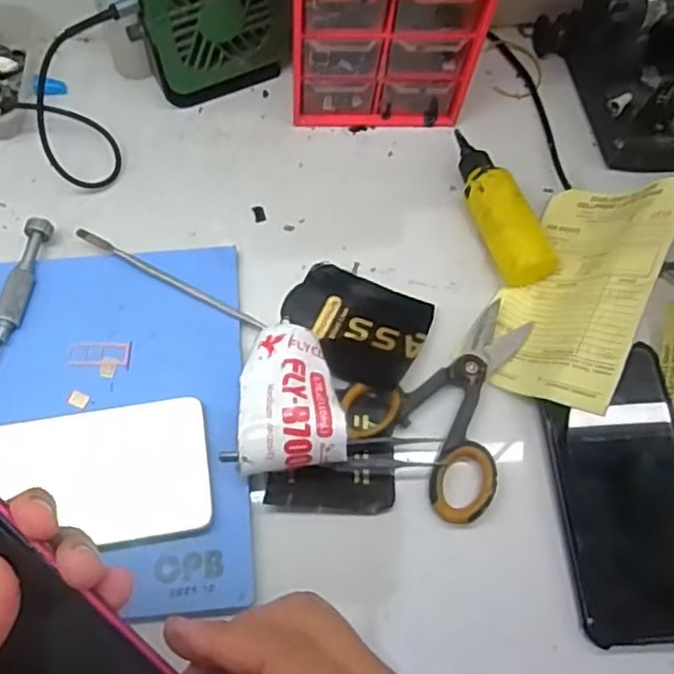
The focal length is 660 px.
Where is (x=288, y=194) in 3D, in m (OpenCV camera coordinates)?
(-0.035, -0.103, 0.471)

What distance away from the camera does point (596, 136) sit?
50.2 cm

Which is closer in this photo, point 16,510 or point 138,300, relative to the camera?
point 16,510

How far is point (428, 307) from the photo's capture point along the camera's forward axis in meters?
0.434

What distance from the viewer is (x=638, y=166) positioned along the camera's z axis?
18.97 inches

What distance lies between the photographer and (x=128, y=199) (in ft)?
1.515

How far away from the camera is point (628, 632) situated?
0.365m

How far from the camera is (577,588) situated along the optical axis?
376mm

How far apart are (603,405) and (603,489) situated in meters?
0.052

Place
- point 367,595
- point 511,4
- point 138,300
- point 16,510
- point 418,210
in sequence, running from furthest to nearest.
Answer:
point 511,4 → point 418,210 → point 138,300 → point 367,595 → point 16,510

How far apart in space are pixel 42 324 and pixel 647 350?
0.379m

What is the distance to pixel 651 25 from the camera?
44.8 centimetres

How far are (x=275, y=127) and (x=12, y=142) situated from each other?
195mm

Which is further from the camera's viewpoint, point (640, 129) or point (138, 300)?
point (640, 129)

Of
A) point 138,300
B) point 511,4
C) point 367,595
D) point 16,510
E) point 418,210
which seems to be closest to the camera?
point 16,510

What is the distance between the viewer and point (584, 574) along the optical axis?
0.377 metres

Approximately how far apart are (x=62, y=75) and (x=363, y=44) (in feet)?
0.786

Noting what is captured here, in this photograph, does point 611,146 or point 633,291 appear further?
point 611,146

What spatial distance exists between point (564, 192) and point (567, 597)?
0.264m

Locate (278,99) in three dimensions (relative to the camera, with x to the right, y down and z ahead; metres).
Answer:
(-0.046, -0.184, 0.503)

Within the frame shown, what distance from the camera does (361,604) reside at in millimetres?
366

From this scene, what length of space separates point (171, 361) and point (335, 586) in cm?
16.2

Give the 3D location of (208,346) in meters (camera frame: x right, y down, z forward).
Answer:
(-0.081, 0.006, 0.414)
